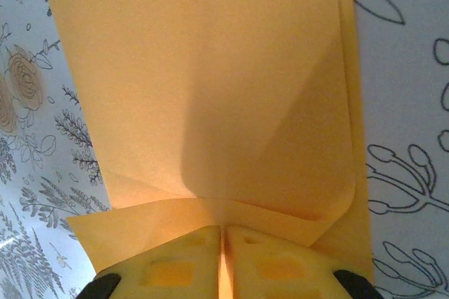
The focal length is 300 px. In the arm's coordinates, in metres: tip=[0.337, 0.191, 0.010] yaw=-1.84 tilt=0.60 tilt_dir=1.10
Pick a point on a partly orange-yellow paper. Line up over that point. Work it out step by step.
Partly orange-yellow paper: pixel (211, 52)
Where the gripper would land: (227, 239)
Error right in the picture ≈ -0.002 m
Error up in the picture ≈ 0.056 m
Picture right, in the arm's axes = (cos(yaw), sin(yaw)) = (cos(-1.84), sin(-1.84)) = (-0.266, -0.964)
Picture up, in the arm's axes = (-sin(yaw), cos(yaw)) = (0.964, -0.266)
Move = error right × picture right + error up × picture up = -0.002 × (-0.266, -0.964) + 0.056 × (0.964, -0.266) = (0.055, -0.013) m
Goal = tip + move = (0.337, 0.191) + (0.055, -0.013) = (0.392, 0.178) m
Distance to move = √(0.055² + (-0.013)²) = 0.057 m
Lined up before the move (within 0.02 m)? 0.057 ≥ 0.02, so no
